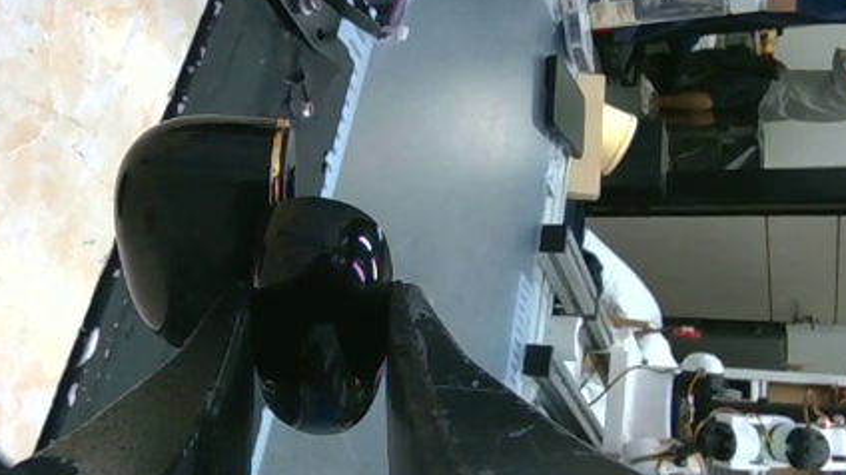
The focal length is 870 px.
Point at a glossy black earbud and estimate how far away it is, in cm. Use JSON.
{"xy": [326, 262], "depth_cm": 13.0}
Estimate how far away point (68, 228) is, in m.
0.302
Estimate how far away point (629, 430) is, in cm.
97.9
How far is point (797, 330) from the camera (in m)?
4.305
